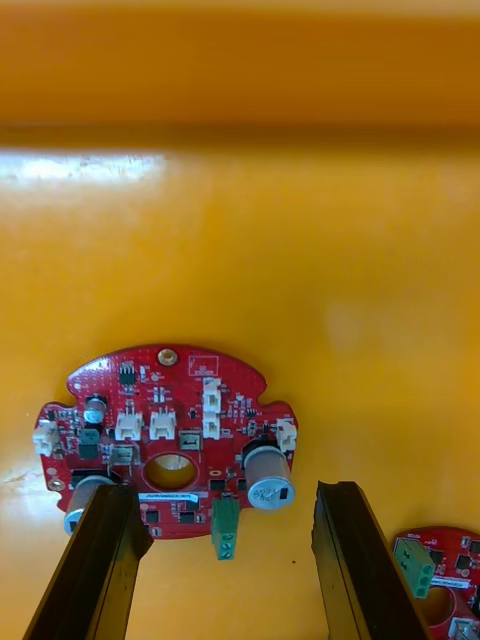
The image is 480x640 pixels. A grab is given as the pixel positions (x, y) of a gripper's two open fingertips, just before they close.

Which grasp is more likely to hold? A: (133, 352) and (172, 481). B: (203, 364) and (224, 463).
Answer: A

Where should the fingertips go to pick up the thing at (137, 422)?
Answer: [[146, 387], [149, 456]]

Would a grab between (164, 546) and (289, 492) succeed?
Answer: No

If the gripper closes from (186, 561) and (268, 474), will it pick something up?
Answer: No

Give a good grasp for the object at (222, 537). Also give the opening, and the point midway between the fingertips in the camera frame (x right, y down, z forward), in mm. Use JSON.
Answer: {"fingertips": [[184, 524], [262, 527]], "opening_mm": 31, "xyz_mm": [-3, 84, 152]}

